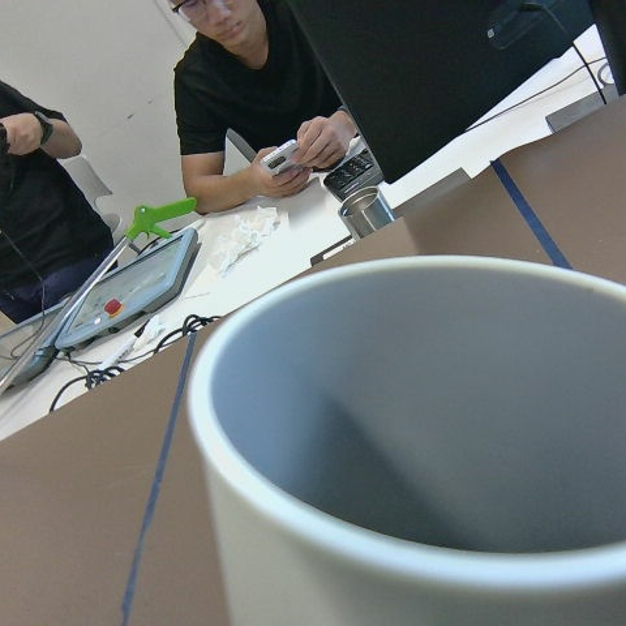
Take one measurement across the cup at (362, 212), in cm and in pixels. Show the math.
Actual span ≈ 5.5 cm
Endpoints: (344, 222), (385, 200)
Apparent span = √((385 − 344)² + (222 − 200)²) = 47 px
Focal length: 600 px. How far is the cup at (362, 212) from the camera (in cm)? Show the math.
Depth = focal length × actual span ÷ apparent span = 600 × 5.5 ÷ 47 = 70.2 cm
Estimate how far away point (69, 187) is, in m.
1.686
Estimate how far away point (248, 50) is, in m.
1.279
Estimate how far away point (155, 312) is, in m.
1.083
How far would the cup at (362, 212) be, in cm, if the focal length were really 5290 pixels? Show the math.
Depth = focal length × actual span ÷ apparent span = 5290 × 5.5 ÷ 47 = 619.0 cm
